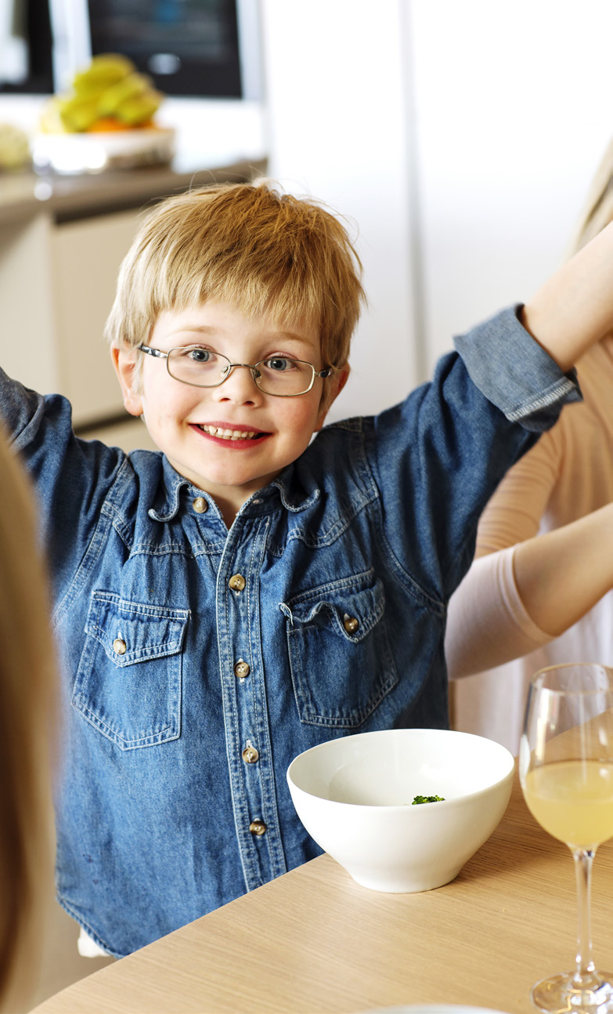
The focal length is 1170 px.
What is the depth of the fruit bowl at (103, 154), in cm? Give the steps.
Opposite edges: (32, 155), (174, 148)
Actual size: about 38.8 cm
Apparent size = sqrt((174 - 32)^2 + (155 - 148)^2) = 142 px
Distance = focal length * actual size / apparent size = 1170 * 38.8 / 142 = 319.7 cm
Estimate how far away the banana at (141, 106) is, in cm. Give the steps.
Opposite edges: (114, 114), (161, 99)
Actual size: about 13.6 cm
Apparent size = sqrt((161 - 114)^2 + (114 - 99)^2) = 49 px
Distance = focal length * actual size / apparent size = 1170 * 13.6 / 49 = 324.7 cm
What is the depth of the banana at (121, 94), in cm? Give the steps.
Opposite edges: (97, 108), (147, 76)
Actual size: about 16.0 cm
Apparent size = sqrt((147 - 97)^2 + (108 - 76)^2) = 59 px
Distance = focal length * actual size / apparent size = 1170 * 16.0 / 59 = 317.3 cm
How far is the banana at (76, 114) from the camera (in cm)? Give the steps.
Opposite edges: (59, 114), (97, 114)
Actual size: about 10.5 cm
Apparent size = 97 - 59 = 38 px
Distance = focal length * actual size / apparent size = 1170 * 10.5 / 38 = 323.3 cm
